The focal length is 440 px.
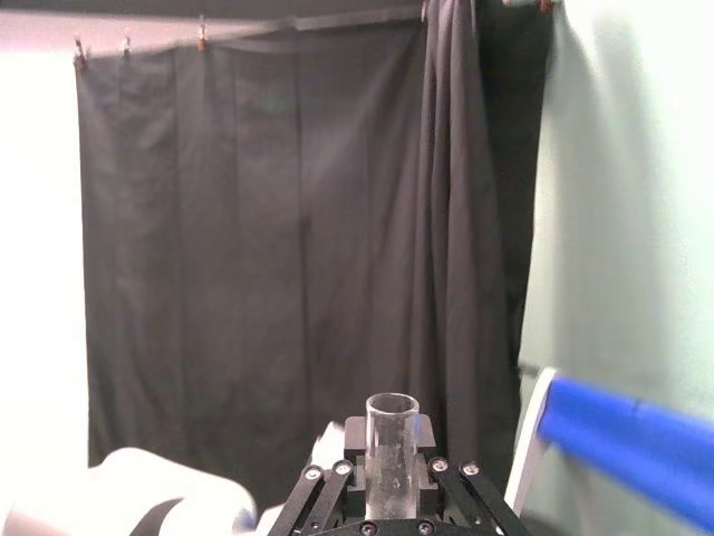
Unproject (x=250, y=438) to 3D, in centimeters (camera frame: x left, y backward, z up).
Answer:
(31.1, -122.9, -45.8)

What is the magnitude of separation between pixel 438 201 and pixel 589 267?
404mm

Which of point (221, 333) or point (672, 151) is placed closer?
point (672, 151)

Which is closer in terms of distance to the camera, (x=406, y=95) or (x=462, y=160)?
(x=462, y=160)

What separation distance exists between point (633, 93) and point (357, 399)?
978 millimetres

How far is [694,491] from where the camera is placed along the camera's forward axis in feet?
1.005

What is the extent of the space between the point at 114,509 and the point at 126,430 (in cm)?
102.1

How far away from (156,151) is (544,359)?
1275 mm

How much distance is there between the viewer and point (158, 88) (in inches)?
50.66

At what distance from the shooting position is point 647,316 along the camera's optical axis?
868 mm

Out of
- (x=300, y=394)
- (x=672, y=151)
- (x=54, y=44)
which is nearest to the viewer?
(x=672, y=151)

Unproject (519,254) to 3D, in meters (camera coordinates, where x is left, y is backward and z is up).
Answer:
(-0.406, -1.129, 0.054)

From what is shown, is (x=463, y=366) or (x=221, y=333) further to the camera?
(x=221, y=333)

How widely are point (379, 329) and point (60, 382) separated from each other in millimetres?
1022

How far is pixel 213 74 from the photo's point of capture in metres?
1.274

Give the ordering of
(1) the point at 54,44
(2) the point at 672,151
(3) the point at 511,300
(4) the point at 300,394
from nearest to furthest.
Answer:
1. (2) the point at 672,151
2. (3) the point at 511,300
3. (4) the point at 300,394
4. (1) the point at 54,44

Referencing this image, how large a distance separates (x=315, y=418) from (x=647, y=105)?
1.078 m

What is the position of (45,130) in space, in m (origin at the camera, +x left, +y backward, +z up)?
(0.982, -1.351, 0.450)

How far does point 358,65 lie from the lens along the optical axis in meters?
1.251

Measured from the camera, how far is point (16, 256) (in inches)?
53.80

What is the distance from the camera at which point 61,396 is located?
1.355 m

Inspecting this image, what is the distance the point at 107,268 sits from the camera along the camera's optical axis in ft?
4.183

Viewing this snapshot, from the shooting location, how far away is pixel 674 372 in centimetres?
80.1
